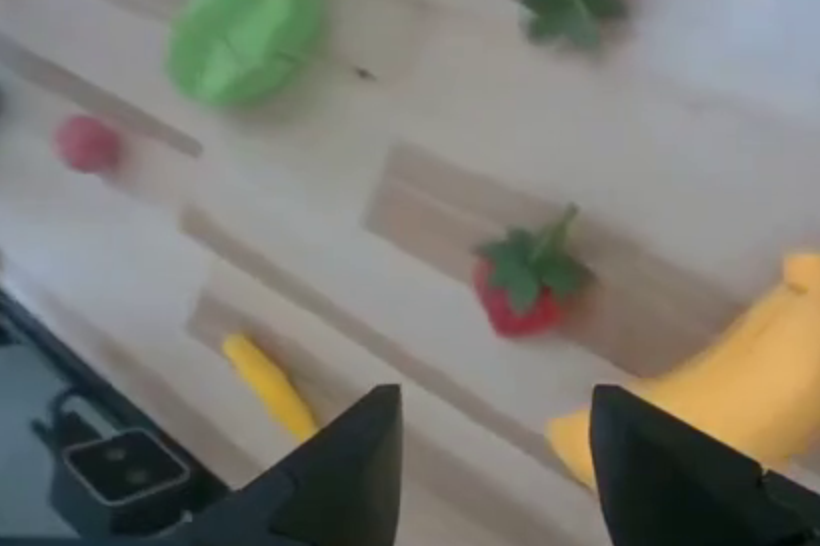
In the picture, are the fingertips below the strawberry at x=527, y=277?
Yes.
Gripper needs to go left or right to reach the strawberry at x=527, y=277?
Relative to the gripper, the strawberry at x=527, y=277 is on the right.
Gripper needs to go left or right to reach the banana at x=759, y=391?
Relative to the gripper, the banana at x=759, y=391 is on the right.
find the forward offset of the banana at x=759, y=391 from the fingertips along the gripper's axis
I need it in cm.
Measured along the approach axis, the fingertips are short of the banana at x=759, y=391 by 5.3 cm.
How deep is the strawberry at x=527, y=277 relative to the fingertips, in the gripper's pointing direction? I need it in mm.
The axial distance from the jaws to the strawberry at x=527, y=277 is 91 mm.
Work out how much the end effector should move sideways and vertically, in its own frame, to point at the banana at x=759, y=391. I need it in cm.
Aligning the claw with the banana at x=759, y=391 in the gripper frame takes 7.3 cm right and 2.7 cm down.
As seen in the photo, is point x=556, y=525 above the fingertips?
No.
